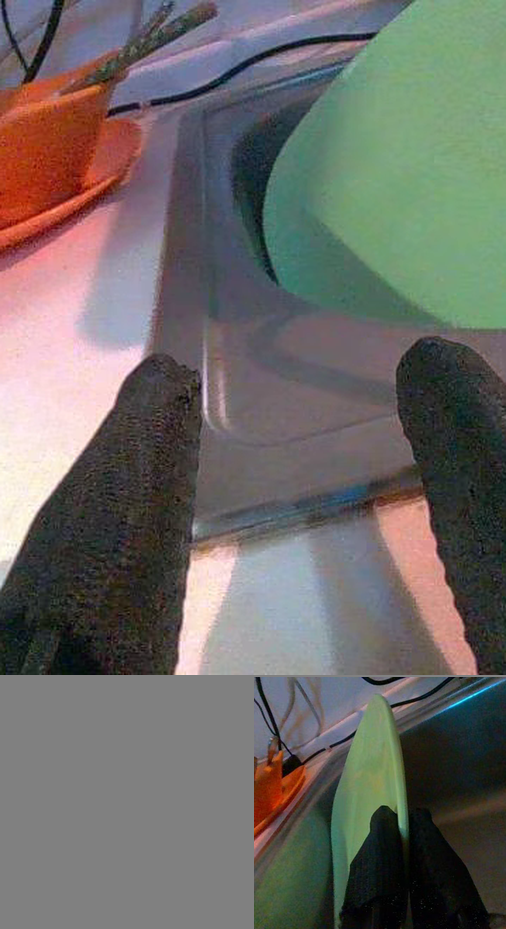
Could you estimate how much farther the point at column 453, row 809 is from the camera than the point at column 400, row 781, in centimeters? Leave out the unit.
=> 26.3
Need depth of the point at column 504, row 715 from the camera. (Unit: centimeters) Leave out the unit.
=> 24.6
Tell me the distance from the viewpoint to the point at column 287, row 865. (Unit: centimeters) Leave out the unit.
=> 24.0
Please tell me the depth of the point at column 405, row 843 as seen from the camera. (Unit: centimeters) Leave out the unit.
=> 7.5
camera to the point at column 499, row 843 distance pls
(Unit: centimeters) Leave out the unit.
=> 28.8
